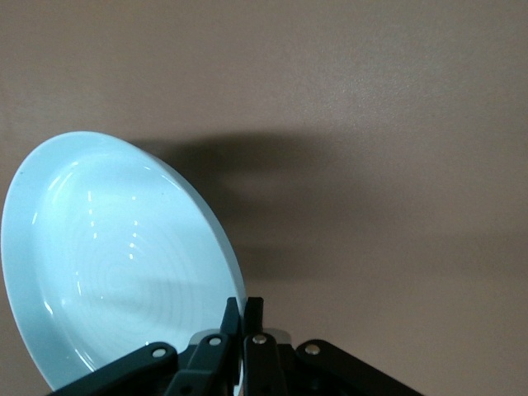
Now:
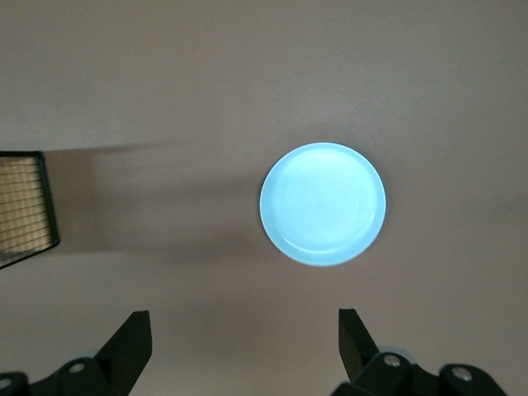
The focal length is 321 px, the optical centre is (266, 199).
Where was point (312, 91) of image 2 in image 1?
[164, 28]
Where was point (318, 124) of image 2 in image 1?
[177, 98]
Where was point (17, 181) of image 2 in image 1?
out of view
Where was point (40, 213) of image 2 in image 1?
out of view
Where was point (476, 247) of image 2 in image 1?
[471, 356]
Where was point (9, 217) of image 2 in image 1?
out of view
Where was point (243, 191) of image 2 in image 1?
hidden
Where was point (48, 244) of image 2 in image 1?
out of view
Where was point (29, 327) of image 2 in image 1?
out of view
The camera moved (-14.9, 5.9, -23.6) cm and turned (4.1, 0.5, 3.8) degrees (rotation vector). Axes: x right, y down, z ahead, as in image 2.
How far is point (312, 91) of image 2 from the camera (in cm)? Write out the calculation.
Match in image 1: (164, 28)
Lens distortion: small
With the camera's turn undone = (164, 28) rotated by (-4.1, -0.5, -3.8) degrees = (154, 63)
Shift in x = 154 - 312 = -158 px
Pixels from centre = 154 - 266 = -112 px
Depth = (focal length * move right - pixels from centre * move ahead) / shift = (321 * (-14.9) - (-112) * (-23.6)) / (-158) = (-4782.9 - 2643.2) / (-158) = -7426.1 / (-158) = 47.0 cm
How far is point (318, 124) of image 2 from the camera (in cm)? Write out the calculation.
Match in image 1: (177, 98)
Lens distortion: small
With the camera's turn undone = (177, 98) rotated by (-4.1, -0.5, -3.8) degrees = (170, 129)
Shift in x = 170 - 318 = -148 px
Pixels from centre = 170 - 266 = -96 px
Depth = (focal length * move right - pixels from centre * move ahead) / shift = (321 * (-14.9) - (-96) * (-23.6)) / (-148) = (-4782.9 - 2265.6) / (-148) = -7048.5 / (-148) = 47.6 cm
